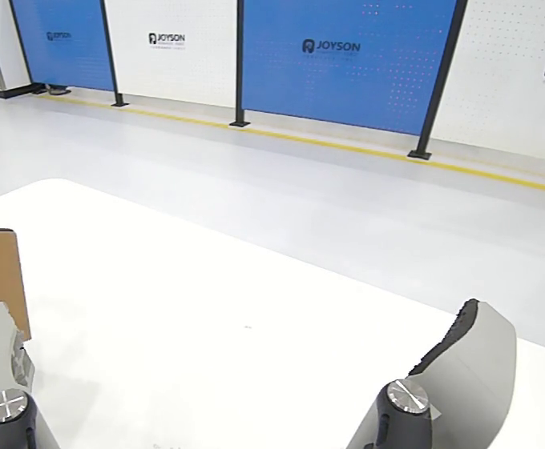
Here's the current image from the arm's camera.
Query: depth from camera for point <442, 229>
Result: ~1.885 m
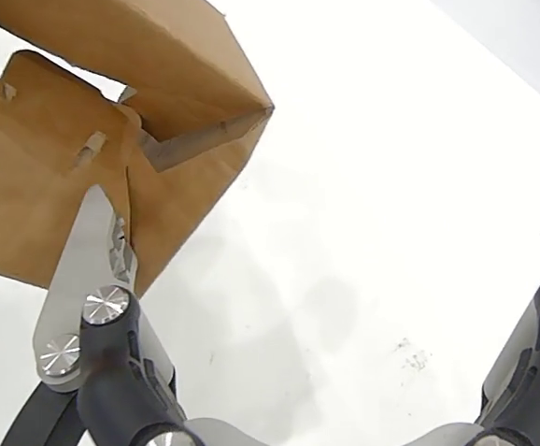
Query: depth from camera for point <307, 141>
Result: ~0.424 m
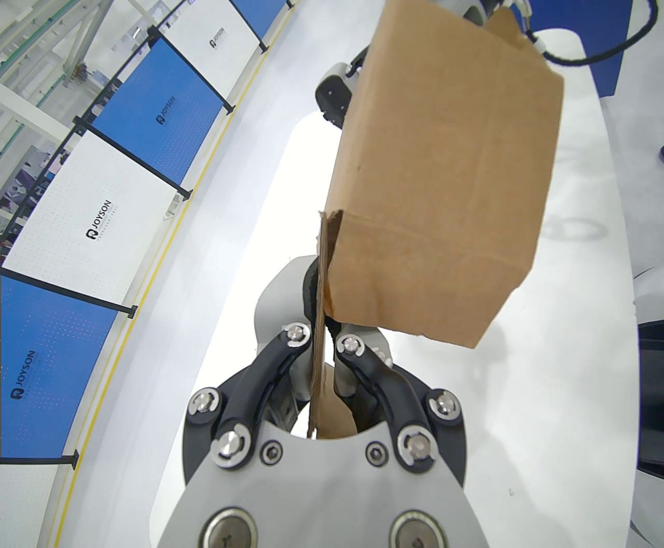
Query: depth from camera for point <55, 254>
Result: ~1.833 m
